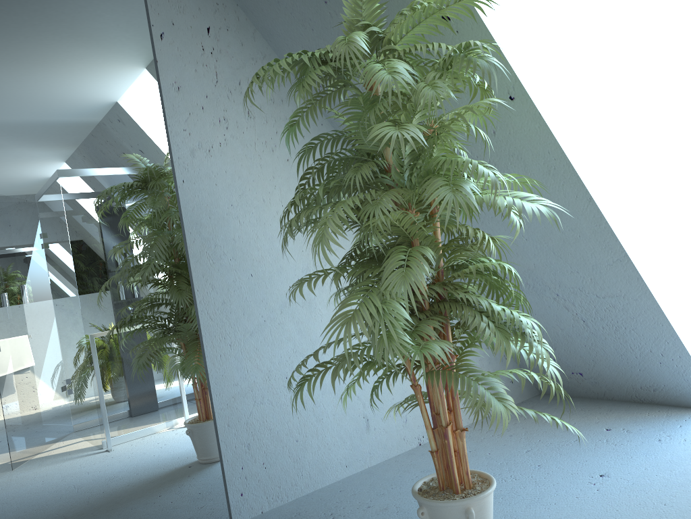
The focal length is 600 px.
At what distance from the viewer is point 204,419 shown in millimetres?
2634

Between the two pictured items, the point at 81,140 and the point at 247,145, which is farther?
the point at 247,145

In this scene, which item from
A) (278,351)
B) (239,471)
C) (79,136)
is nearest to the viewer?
(79,136)

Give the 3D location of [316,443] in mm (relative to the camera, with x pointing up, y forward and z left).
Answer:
(-901, 2932, 140)

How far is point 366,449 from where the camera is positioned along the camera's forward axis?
3101 mm

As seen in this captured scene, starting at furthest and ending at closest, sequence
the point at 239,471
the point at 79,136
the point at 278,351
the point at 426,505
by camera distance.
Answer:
the point at 278,351 → the point at 239,471 → the point at 79,136 → the point at 426,505

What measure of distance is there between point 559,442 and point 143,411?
200cm

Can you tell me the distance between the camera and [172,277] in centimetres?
262

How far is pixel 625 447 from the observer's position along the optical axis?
2786mm

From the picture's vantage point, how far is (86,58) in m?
2.50

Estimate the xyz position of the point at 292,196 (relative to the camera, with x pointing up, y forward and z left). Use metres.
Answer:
(0.32, 3.00, 0.27)

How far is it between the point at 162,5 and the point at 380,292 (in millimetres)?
1835

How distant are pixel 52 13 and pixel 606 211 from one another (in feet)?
8.11

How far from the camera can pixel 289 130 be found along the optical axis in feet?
7.06

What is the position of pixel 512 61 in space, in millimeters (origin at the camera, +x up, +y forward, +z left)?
(770, 2334, -652)

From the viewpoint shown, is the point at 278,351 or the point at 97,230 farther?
the point at 278,351

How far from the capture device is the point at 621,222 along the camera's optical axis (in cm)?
267

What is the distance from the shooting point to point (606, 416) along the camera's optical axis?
327 cm

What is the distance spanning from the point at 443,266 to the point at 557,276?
1245 mm

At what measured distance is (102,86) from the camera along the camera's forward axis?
2527 mm

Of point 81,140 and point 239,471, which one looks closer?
point 81,140

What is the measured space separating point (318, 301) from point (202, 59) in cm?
128

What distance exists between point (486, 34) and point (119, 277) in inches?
69.2
